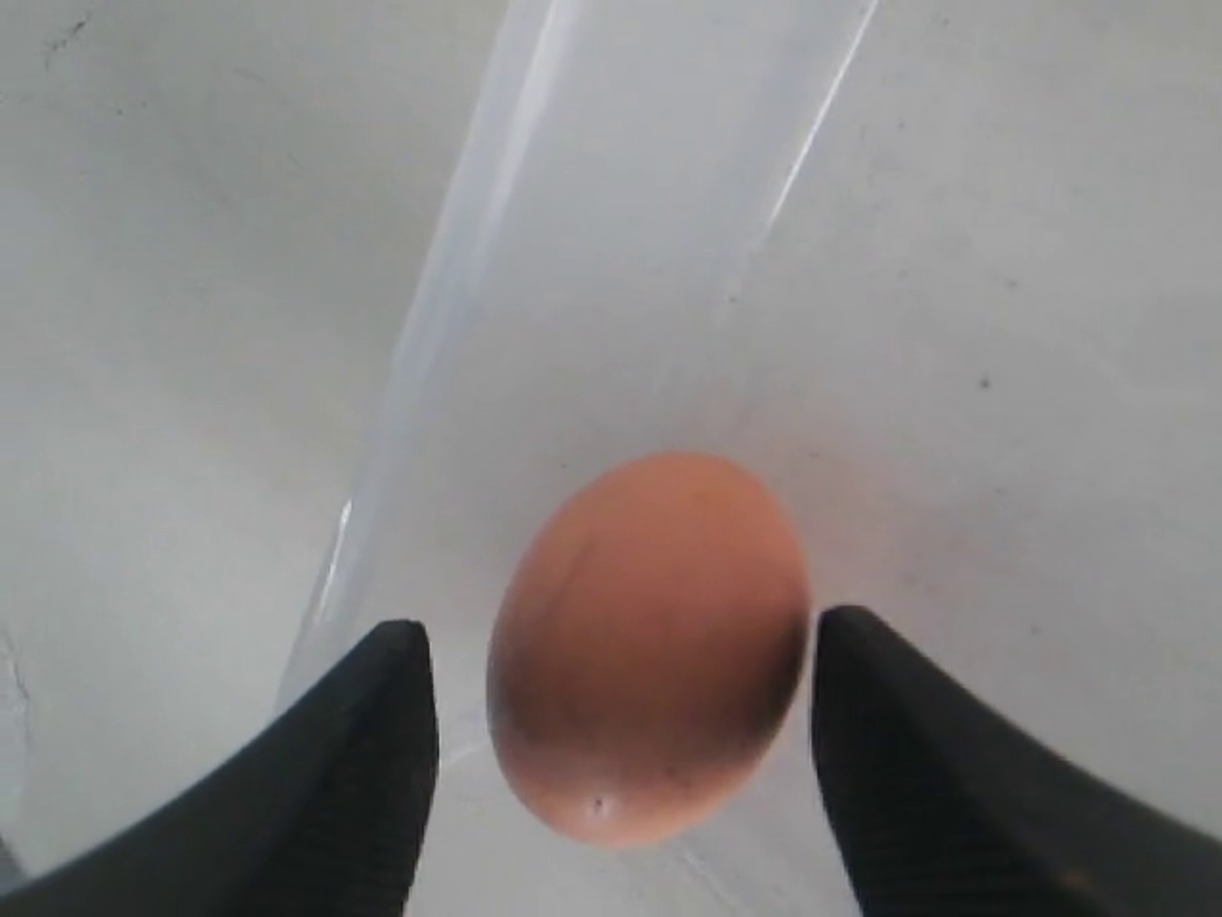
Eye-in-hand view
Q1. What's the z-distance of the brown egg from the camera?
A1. 11.3 centimeters

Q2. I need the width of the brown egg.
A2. 3.9 centimeters

